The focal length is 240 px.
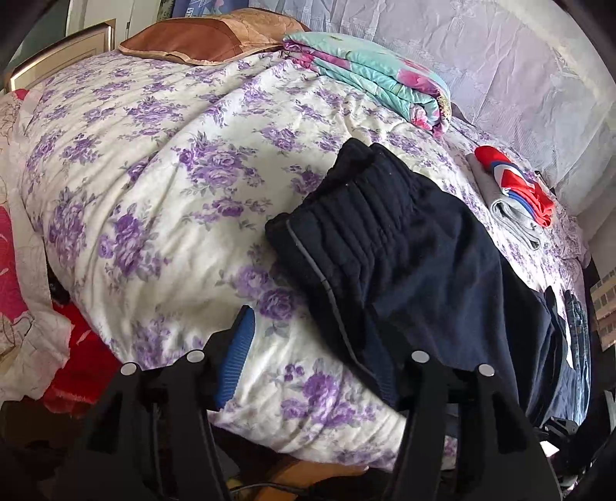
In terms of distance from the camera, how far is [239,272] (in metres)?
0.133

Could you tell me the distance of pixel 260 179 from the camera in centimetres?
18.2

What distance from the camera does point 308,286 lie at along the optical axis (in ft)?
0.417

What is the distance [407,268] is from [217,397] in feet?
0.413

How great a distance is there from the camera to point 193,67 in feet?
0.957

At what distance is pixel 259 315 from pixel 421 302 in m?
0.102

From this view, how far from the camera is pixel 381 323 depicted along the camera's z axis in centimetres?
9.8

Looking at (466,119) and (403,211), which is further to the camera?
(466,119)

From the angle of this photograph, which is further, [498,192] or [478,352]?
[498,192]

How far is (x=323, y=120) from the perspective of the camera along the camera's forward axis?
0.290 m

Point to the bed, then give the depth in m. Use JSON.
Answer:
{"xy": [161, 162], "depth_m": 0.144}

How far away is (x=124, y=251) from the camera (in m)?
0.115

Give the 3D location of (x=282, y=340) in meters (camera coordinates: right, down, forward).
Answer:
(-0.013, 0.048, 0.124)

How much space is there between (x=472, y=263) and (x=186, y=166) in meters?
0.241

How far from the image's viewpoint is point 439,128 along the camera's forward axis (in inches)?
16.39

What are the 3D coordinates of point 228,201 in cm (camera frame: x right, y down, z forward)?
(-5.4, -3.6, 15.6)

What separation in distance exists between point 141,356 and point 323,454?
13.9 cm

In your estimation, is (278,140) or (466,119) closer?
(278,140)
